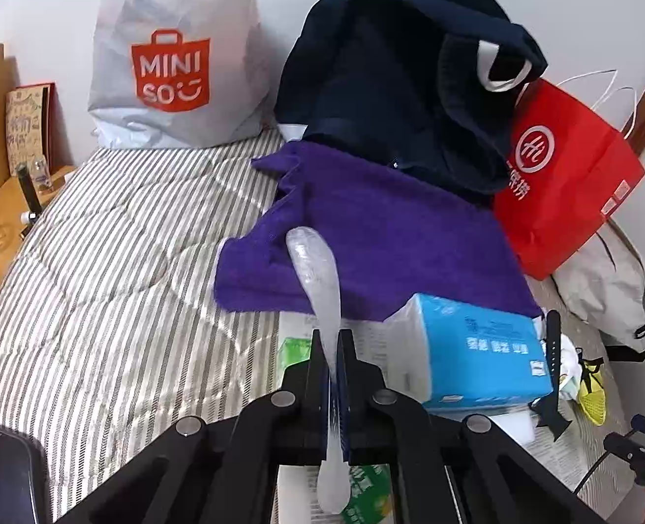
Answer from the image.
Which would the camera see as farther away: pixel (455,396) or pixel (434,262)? pixel (434,262)
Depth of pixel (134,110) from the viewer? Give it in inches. 10.7 inches
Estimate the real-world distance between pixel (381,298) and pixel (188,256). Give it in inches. 6.8 inches
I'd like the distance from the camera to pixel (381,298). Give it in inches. 9.7 inches
